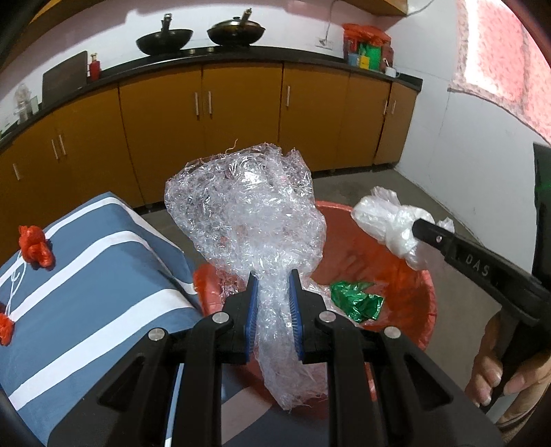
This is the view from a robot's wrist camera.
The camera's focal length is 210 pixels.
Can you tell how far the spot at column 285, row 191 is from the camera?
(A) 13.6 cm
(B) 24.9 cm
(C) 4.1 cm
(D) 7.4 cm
A
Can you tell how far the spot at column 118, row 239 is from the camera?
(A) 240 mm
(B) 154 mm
A
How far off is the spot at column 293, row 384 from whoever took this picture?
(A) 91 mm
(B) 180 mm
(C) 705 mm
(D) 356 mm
A
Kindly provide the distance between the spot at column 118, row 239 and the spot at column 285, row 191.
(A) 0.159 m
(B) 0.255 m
B
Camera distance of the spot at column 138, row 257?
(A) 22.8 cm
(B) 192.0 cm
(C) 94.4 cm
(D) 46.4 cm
A
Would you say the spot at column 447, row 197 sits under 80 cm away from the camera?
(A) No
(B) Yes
A
